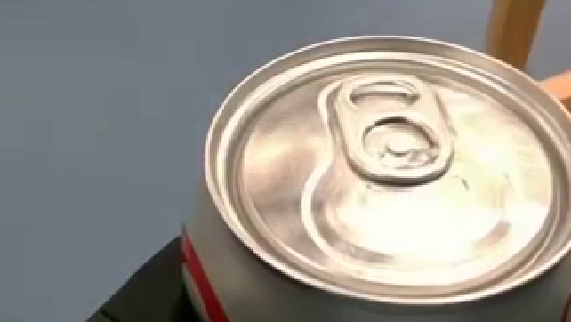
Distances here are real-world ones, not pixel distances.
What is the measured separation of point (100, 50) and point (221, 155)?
0.20 metres

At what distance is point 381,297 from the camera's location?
0.219ft

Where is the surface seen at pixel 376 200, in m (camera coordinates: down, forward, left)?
(0.005, 0.077, -0.012)

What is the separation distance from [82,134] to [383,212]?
178 mm

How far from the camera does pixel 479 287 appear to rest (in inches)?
2.66

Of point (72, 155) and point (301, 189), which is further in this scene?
point (72, 155)

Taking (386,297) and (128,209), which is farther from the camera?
(128,209)

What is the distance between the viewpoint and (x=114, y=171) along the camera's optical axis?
214 mm

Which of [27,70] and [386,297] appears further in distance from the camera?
[27,70]

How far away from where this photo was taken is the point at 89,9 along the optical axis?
294 mm

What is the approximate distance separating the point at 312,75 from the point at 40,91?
7.33 inches

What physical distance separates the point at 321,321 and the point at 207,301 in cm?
1.8

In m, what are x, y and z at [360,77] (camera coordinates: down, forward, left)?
(-0.013, 0.092, -0.012)

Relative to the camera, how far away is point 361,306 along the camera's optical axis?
0.223 feet

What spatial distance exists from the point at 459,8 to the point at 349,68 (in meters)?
0.23

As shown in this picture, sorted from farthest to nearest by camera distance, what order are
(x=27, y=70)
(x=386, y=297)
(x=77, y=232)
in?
(x=27, y=70), (x=77, y=232), (x=386, y=297)

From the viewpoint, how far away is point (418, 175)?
0.08 metres

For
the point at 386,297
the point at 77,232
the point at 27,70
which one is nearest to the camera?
the point at 386,297

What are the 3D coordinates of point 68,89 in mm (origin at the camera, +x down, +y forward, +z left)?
(-29, 248, 88)

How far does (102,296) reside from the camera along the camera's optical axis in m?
0.18

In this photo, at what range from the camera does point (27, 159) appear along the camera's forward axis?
219 millimetres

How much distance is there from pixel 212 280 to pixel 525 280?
0.134ft

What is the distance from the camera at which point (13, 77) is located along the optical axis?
25.4 centimetres
